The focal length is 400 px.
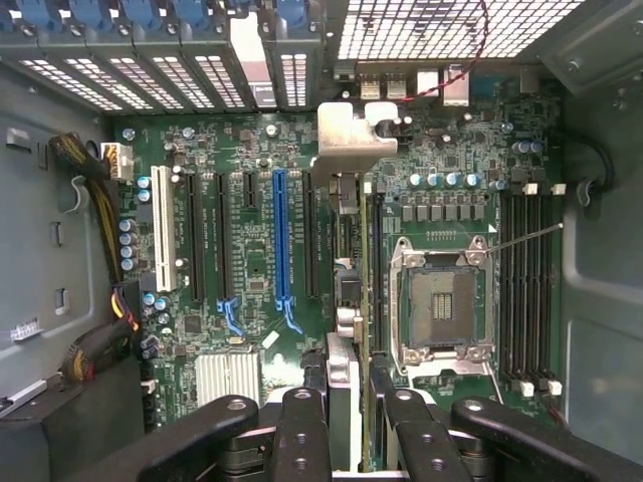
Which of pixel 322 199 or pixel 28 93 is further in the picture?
pixel 322 199

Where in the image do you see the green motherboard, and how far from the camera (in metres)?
(252, 270), 0.285 metres

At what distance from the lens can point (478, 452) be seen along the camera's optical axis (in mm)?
96

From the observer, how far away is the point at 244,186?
27.3cm

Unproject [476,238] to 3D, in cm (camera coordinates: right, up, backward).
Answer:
(11.4, 0.5, -28.9)

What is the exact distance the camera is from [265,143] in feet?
0.920

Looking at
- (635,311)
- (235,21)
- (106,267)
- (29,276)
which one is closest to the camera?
(235,21)

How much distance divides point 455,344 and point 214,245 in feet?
0.622

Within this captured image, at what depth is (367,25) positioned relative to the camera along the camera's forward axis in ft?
0.666

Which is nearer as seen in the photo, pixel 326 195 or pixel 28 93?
pixel 28 93

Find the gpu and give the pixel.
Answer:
[351, 137]

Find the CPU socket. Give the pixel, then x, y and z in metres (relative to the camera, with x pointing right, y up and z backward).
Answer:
(442, 301), at (0.090, -0.041, -0.290)

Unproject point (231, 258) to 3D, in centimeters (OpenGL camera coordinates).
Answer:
(-6.3, -0.9, -27.9)

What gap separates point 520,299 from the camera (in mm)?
290

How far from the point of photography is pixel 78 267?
0.242 m

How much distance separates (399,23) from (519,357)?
0.796 ft

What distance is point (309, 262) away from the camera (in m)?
0.282

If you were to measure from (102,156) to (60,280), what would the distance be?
3.20 inches

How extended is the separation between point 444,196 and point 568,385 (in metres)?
0.168

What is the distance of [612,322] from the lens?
24.9cm
